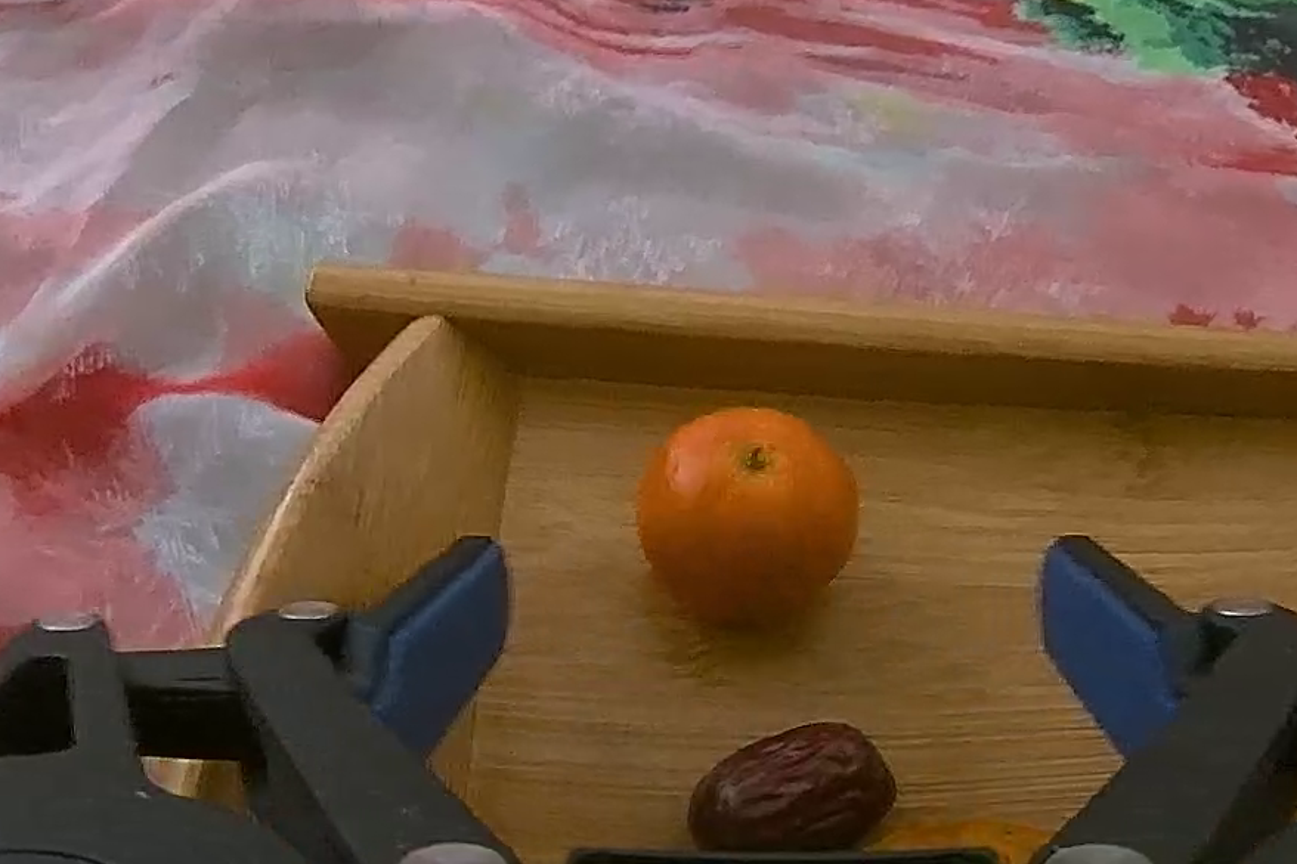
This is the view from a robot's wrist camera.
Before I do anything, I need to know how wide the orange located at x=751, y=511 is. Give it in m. 0.034
